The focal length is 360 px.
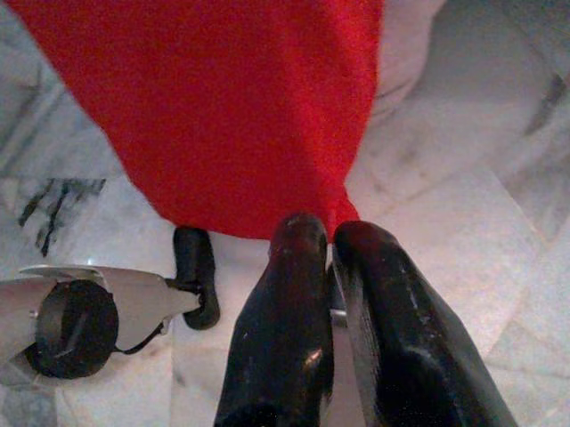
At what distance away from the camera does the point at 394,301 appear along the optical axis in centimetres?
6.4

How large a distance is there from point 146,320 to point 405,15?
415 millimetres

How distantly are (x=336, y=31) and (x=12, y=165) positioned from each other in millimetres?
744

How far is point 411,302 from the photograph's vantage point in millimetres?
63

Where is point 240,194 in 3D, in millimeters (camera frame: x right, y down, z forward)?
(-56, -19, 451)

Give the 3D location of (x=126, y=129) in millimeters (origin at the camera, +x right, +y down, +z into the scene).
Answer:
(-171, -87, 386)

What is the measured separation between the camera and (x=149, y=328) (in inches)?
16.31

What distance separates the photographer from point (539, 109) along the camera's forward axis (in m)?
0.576

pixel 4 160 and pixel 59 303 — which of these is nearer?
pixel 59 303

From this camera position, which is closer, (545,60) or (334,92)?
(334,92)

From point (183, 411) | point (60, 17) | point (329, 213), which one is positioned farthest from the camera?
point (183, 411)

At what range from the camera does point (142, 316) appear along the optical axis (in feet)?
1.313

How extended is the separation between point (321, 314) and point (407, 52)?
0.398 m

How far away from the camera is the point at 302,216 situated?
95mm

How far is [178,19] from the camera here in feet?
0.827

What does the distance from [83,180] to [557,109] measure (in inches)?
33.35

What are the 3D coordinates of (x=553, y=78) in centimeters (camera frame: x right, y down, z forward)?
(43.8, -21.2, 57.7)

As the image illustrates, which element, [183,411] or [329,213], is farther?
[183,411]

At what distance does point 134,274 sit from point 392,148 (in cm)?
43.8

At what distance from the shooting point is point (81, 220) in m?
0.691

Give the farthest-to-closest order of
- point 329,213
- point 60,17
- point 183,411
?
1. point 183,411
2. point 329,213
3. point 60,17

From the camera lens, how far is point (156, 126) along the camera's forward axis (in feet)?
1.200

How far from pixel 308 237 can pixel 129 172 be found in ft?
1.488
